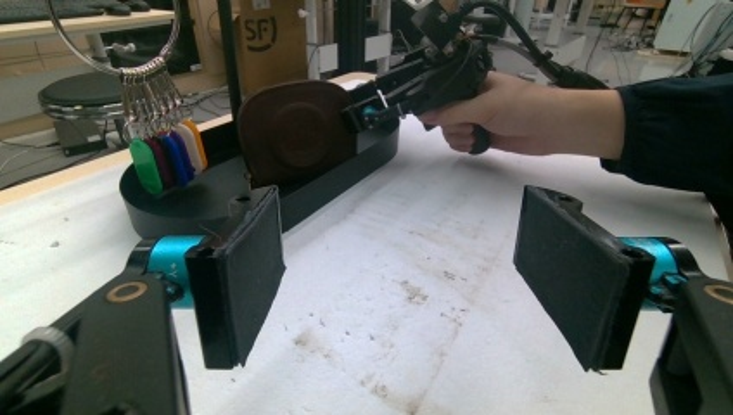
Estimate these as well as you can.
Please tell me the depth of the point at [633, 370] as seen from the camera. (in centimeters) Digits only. 19.8
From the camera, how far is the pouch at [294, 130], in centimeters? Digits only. 31.8
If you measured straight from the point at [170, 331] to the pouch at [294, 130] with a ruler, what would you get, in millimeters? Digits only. 275
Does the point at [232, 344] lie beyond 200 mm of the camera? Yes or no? No.
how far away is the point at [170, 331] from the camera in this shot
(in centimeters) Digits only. 5.8
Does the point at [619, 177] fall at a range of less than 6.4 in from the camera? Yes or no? No.
